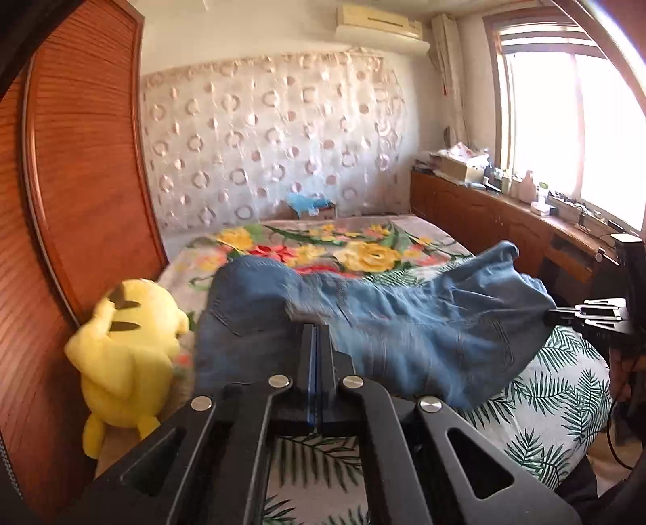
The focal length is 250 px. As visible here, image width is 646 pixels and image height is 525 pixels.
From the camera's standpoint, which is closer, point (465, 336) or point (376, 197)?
point (465, 336)

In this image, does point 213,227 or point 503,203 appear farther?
point 213,227

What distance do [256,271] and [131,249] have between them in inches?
29.89

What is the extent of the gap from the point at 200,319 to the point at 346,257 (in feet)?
2.763

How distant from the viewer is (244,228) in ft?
4.325

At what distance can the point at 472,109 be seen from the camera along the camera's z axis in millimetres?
1486

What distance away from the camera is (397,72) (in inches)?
62.68

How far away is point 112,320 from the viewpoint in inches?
16.03

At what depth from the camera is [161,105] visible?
135.5 centimetres

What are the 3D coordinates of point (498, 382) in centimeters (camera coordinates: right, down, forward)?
(21.0, 12.8, 21.2)

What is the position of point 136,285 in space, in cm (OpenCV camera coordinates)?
(-44.7, 3.4, 50.3)

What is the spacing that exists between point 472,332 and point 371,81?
2.146 meters

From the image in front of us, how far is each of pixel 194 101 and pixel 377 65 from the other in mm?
1519

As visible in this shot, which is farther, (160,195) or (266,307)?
(160,195)

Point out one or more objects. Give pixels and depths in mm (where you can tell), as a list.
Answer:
- leaf-print sheet [565, 404]
- yellow plush toy [124, 351]: 359 mm
- wooden cabinet [505, 222]: 1199 mm
- floral blanket [323, 250]: 1168 mm
- wooden slatted wardrobe [81, 182]

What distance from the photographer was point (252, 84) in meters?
1.470

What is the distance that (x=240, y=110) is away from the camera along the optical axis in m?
1.552

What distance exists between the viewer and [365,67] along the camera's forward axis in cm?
153.3
